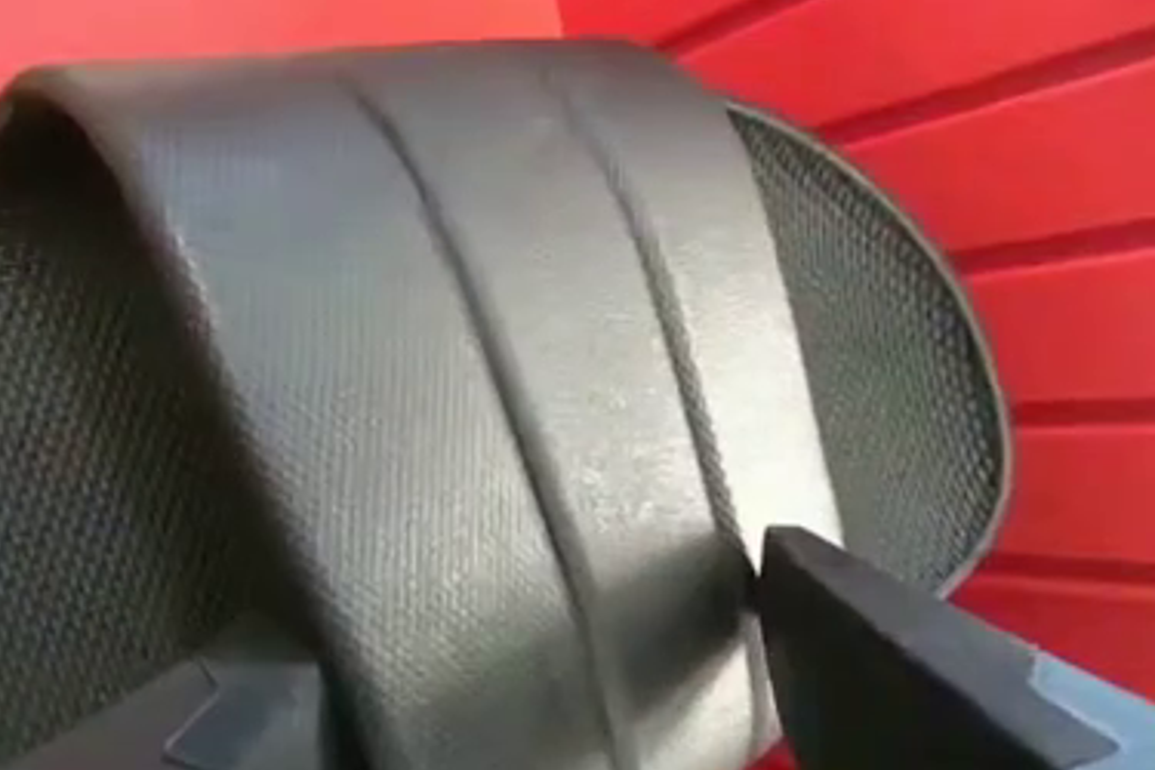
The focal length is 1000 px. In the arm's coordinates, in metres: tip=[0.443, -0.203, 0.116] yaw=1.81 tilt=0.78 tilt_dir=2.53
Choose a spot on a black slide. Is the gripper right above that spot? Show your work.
Black slide: pixel (417, 460)
Spot straight below the gripper: (599, 570)
Error right in the image ≈ -0.024 m
Error up in the image ≈ 0.011 m
Image right, in the arm's axes = (cos(yaw), sin(yaw)) = (cos(1.81), sin(1.81)) = (-0.237, 0.972)
Image up, in the arm's axes = (-sin(yaw), cos(yaw)) = (-0.972, -0.237)
Move = error right × image right + error up × image up = -0.024 × (-0.237, 0.972) + 0.011 × (-0.972, -0.237) = (-0.005, -0.026) m
Target = tip + move = (0.443, -0.203) + (-0.005, -0.026) = (0.438, -0.229) m
Distance to move = √((-0.005)² + (-0.026)²) = 0.026 m
Lined up (within 0.02 m)? 0.026 ≥ 0.02, so no
